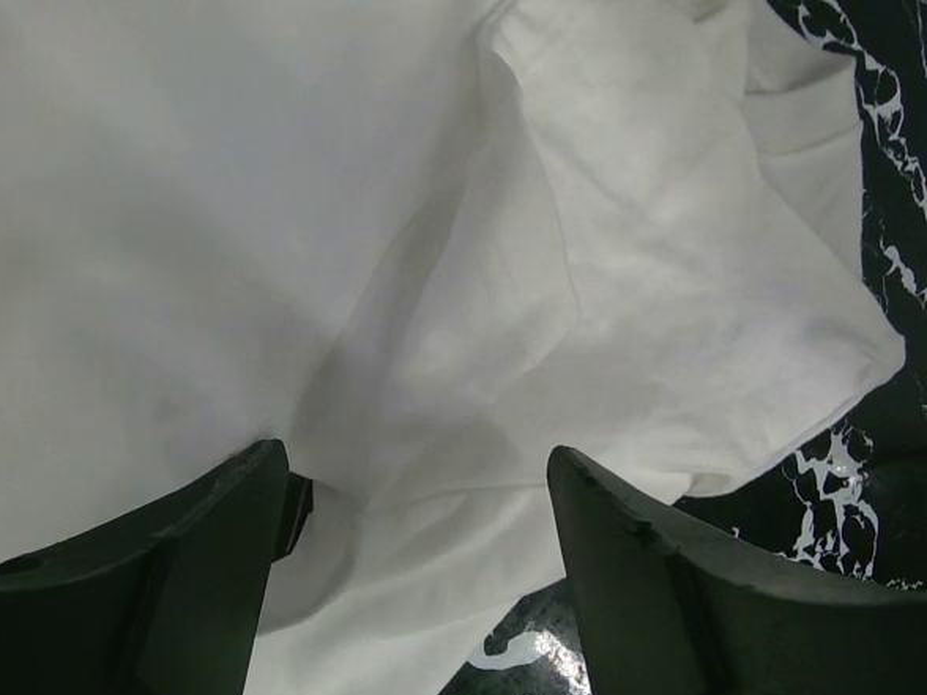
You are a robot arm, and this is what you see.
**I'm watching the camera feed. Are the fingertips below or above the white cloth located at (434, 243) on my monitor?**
below

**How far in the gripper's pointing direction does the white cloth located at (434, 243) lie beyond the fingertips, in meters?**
approximately 0.064m

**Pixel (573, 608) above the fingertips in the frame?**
no

